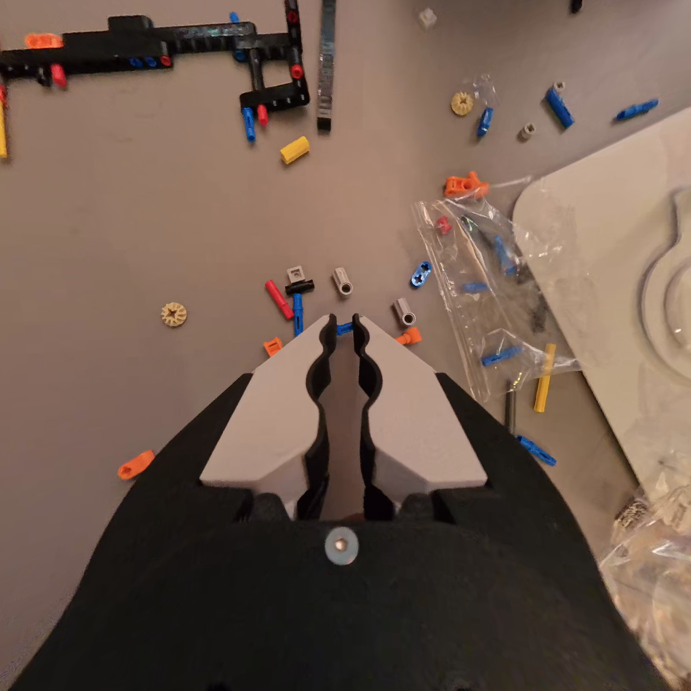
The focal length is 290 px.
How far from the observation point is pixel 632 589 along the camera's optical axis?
0.161 meters

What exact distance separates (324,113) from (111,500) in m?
0.236

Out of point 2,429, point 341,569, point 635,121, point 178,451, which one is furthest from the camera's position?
point 635,121

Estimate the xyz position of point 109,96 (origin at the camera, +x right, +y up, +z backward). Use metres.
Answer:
(-0.131, 0.138, -0.161)

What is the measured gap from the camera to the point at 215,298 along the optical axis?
159 millimetres

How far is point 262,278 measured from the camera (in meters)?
0.161

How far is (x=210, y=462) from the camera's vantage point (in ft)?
0.220

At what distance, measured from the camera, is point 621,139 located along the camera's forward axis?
18.1 cm

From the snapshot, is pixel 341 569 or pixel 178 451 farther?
pixel 178 451

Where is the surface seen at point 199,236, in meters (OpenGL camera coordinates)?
(-0.080, 0.060, -0.160)

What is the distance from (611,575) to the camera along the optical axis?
162 mm

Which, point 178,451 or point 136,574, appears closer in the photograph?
point 136,574

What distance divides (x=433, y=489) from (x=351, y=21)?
250 mm

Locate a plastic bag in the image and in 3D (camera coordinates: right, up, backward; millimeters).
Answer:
(486, 291), at (82, 31, -170)

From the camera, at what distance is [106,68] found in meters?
0.160

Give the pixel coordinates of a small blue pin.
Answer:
(344, 329)

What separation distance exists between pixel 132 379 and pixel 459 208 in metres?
0.205

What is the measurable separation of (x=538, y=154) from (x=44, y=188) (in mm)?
282

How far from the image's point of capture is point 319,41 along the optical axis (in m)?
0.171

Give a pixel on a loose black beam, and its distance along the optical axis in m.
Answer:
[326, 67], 0.163 m
